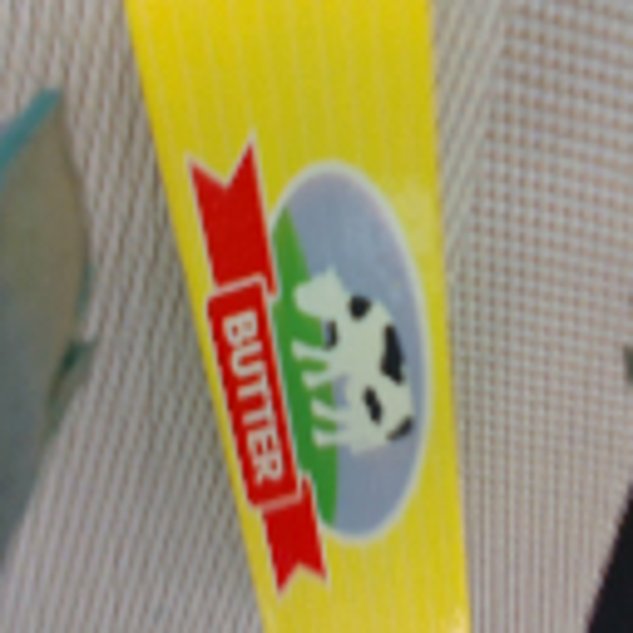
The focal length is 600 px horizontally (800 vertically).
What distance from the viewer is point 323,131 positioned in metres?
0.076

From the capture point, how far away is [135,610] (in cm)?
13.7

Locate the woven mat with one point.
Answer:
[531, 299]

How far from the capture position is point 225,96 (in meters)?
0.077

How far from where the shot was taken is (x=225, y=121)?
7.7 centimetres
